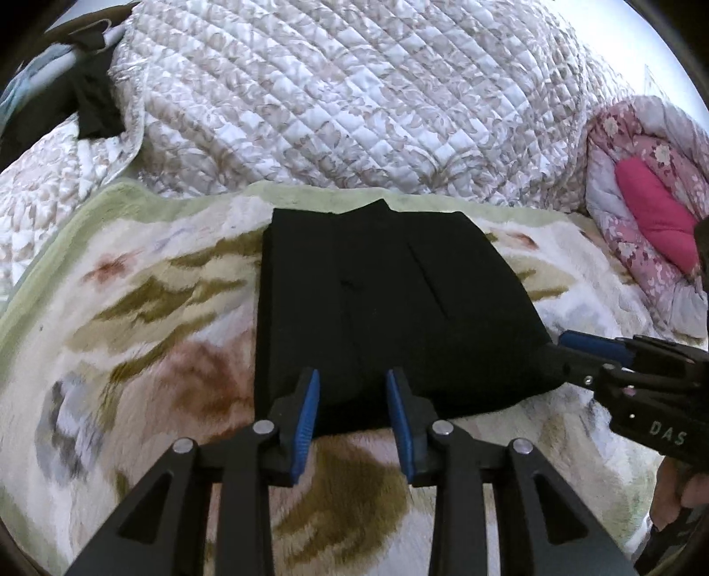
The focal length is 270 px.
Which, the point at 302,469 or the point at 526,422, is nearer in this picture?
the point at 302,469

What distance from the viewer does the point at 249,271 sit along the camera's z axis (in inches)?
8.90

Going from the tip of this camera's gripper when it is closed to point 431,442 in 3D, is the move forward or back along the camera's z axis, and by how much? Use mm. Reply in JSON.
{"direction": "back", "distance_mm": 57}

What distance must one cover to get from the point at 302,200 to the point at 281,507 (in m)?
0.31

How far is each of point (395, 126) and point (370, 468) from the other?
1.322 ft

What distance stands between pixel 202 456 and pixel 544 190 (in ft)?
2.00

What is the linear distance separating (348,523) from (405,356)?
0.322 ft

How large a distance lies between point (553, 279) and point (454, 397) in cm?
21.4

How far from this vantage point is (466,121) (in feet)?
1.05

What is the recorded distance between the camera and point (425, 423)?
0.267 ft

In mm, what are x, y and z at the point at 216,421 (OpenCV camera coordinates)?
(-85, 74, 146)

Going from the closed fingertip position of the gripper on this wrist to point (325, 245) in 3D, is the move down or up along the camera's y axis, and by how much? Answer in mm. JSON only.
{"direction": "up", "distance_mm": 81}

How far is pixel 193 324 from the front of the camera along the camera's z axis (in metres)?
0.17

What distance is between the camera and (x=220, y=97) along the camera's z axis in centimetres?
26.6

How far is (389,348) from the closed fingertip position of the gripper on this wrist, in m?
0.03

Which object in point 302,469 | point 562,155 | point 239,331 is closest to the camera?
point 302,469

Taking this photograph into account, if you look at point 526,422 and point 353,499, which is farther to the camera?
point 526,422

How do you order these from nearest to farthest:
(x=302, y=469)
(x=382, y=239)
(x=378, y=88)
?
(x=302, y=469)
(x=382, y=239)
(x=378, y=88)

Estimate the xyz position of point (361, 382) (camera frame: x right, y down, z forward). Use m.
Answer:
(0.006, 0.040, 0.135)

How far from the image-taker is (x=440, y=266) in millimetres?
207

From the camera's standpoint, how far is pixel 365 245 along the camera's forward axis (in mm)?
217

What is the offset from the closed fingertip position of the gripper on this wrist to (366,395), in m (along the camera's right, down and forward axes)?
(0.008, 0.011, 0.002)

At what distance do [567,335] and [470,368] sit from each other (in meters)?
0.08

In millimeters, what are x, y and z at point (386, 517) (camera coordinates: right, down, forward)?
(18, 108, 107)

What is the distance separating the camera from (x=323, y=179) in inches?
14.40

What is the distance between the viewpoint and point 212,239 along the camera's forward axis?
22.3cm
